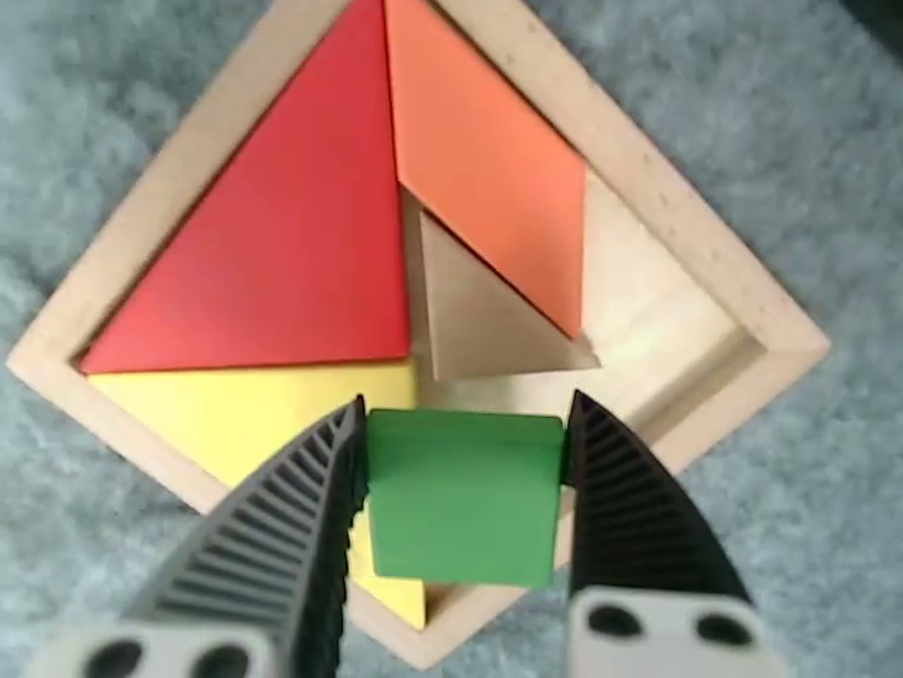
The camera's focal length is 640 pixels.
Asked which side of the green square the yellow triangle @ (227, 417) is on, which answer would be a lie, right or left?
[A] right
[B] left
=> A
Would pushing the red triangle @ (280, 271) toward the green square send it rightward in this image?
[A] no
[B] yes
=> B
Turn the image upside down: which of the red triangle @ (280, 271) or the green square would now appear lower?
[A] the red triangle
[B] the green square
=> A
